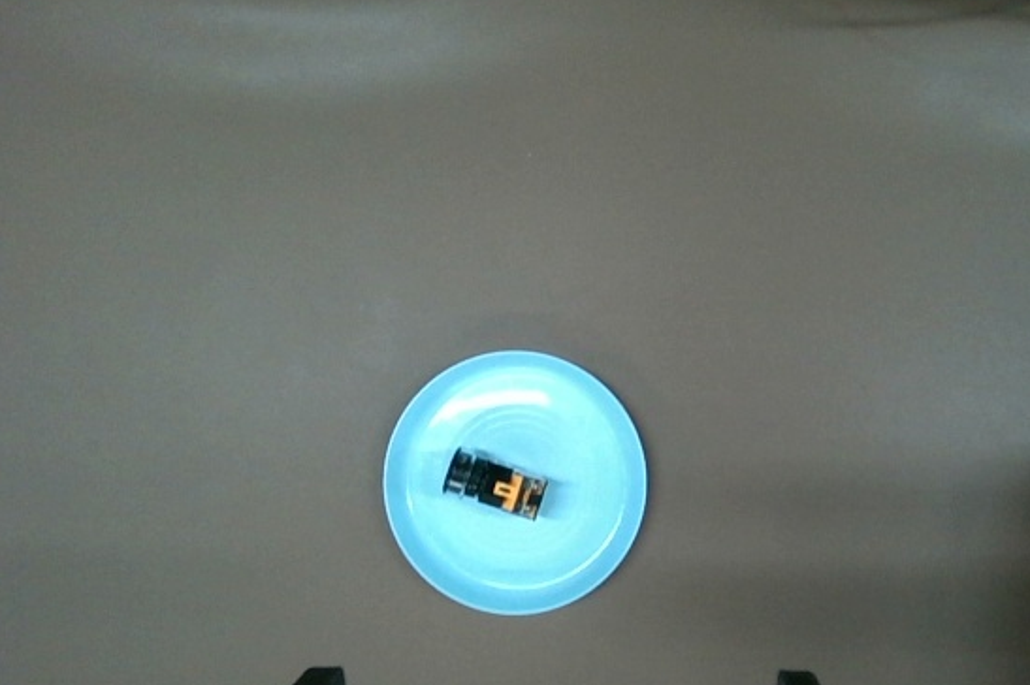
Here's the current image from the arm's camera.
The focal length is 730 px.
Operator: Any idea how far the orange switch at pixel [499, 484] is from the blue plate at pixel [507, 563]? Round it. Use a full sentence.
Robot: The distance of the orange switch from the blue plate is about 7 cm.
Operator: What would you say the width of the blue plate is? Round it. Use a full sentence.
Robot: The blue plate measures 19 cm across.
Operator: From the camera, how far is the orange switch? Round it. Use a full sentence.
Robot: From where the picture was taken, the orange switch is about 49 cm away.
